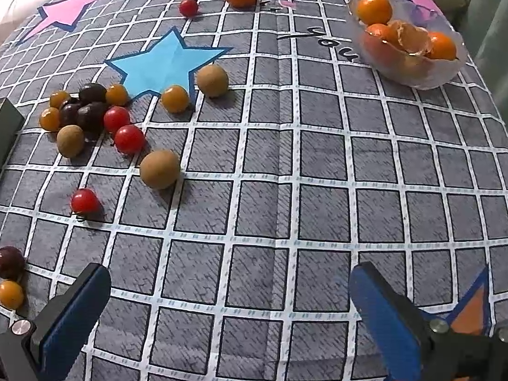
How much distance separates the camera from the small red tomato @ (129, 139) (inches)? Somewhere near 7.6 in.
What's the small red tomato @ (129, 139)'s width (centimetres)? roughly 2.2 cm
